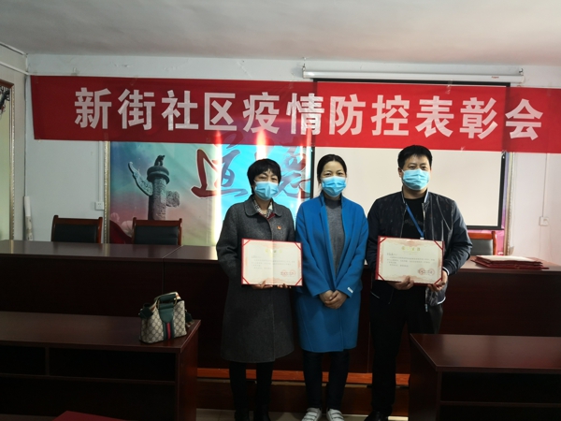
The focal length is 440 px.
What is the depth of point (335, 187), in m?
2.587
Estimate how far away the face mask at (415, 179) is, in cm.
260.0
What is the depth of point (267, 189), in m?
2.538
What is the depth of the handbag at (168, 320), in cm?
196.1
